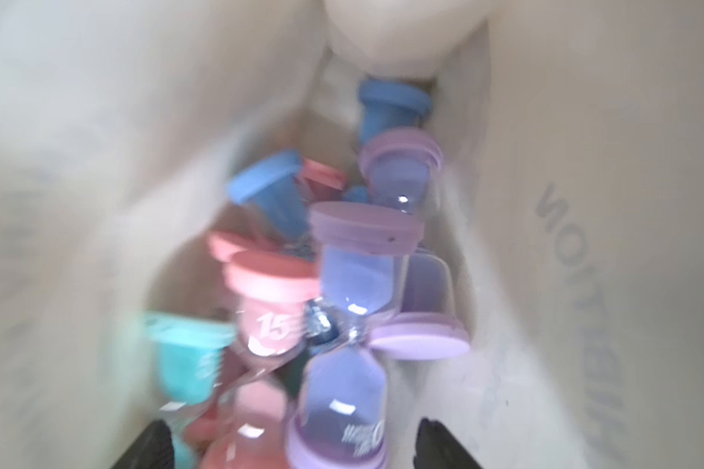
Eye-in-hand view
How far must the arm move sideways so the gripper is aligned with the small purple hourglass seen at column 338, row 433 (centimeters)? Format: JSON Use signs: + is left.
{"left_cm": -1.1}
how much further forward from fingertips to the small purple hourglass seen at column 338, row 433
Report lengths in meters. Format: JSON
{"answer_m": 0.042}
